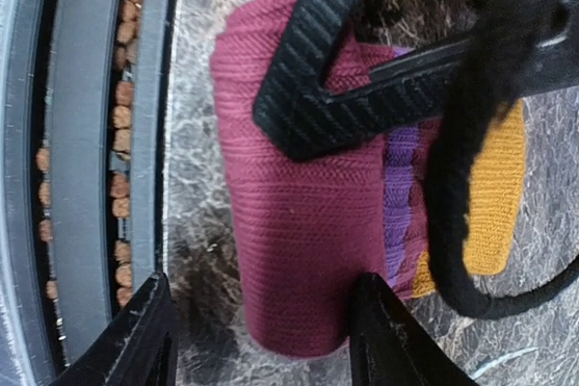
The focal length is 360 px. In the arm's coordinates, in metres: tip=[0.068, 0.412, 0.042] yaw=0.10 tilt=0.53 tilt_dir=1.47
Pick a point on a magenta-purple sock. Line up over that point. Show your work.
Magenta-purple sock: at (297, 221)
Going straight down, the gripper lands at: (263, 289)
Error right in the picture ~ 0.008 m
Error up in the picture ~ 0.017 m
Picture right, in the arm's axes = (cos(yaw), sin(yaw)) = (cos(0.10), sin(0.10)) = (0.995, 0.100)
Picture up, in the arm's axes = (-sin(yaw), cos(yaw)) = (-0.100, 0.995)
Move = error right * picture right + error up * picture up = 0.008 * (0.995, 0.100) + 0.017 * (-0.100, 0.995) = (0.006, 0.018) m
New position = tip + move = (0.068, 0.412) + (0.006, 0.018) = (0.074, 0.430) m
Length of the move = sqrt(0.006**2 + 0.018**2) = 0.019 m
Lined up to begin with (within 0.02 m)? 0.019 < 0.02, so yes
